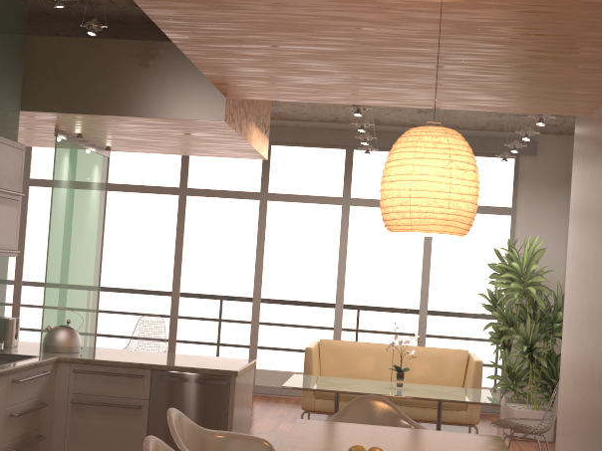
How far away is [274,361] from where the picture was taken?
423 inches

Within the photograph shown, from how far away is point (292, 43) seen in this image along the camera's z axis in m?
4.77

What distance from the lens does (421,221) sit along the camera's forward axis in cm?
351

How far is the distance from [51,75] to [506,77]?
3.41 metres

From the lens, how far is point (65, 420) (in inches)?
226

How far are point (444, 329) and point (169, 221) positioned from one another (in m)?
3.62

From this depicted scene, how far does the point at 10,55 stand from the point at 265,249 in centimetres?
495

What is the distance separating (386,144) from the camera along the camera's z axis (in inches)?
422

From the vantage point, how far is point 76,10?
6.64 m

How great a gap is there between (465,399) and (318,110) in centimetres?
398

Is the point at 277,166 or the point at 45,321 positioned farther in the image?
the point at 277,166

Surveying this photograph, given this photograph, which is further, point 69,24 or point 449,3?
point 69,24

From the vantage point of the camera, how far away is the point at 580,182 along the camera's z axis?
20.6ft

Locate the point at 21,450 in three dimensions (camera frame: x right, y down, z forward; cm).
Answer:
(-169, 136, 529)

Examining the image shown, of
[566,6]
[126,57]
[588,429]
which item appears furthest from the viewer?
[126,57]

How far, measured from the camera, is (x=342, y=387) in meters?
7.70

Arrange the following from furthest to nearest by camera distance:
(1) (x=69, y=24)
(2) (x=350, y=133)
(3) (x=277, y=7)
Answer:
(2) (x=350, y=133) > (1) (x=69, y=24) > (3) (x=277, y=7)

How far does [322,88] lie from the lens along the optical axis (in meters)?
5.88

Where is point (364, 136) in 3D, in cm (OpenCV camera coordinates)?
(65, -91, 910)

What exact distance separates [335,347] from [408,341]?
1.72m

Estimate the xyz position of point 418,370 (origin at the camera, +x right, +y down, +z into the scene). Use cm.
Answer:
(124, 155, 930)

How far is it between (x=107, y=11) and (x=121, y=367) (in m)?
2.69

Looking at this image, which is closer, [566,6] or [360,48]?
[566,6]
